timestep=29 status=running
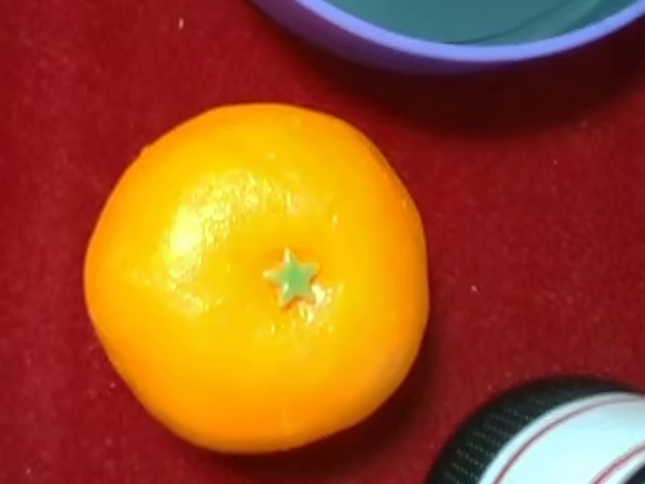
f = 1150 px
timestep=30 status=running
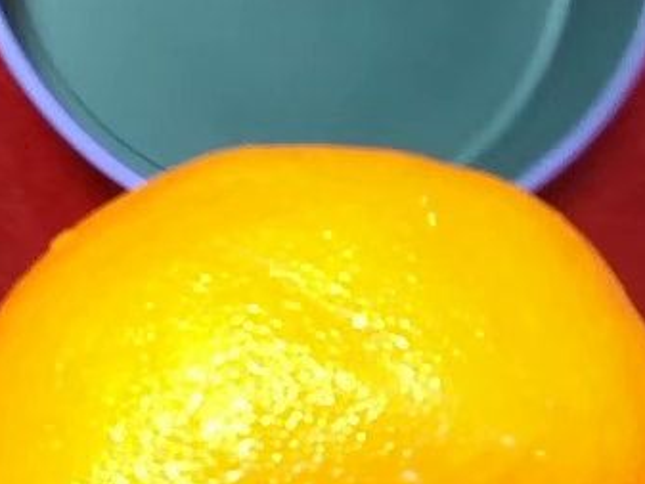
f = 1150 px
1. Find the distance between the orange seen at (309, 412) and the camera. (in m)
0.088
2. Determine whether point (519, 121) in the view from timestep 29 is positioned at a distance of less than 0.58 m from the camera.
Yes
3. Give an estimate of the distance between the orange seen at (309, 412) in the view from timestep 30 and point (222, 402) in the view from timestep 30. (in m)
0.007
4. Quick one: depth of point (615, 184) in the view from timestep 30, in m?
0.282
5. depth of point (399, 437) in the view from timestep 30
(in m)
0.088
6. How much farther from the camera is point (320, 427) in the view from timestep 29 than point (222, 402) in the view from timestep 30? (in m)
0.155
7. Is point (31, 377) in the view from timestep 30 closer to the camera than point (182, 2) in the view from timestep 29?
Yes
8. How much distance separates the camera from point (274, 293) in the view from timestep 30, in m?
0.092
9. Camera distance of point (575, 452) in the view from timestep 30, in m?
0.092
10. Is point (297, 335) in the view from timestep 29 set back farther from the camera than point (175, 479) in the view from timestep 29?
No
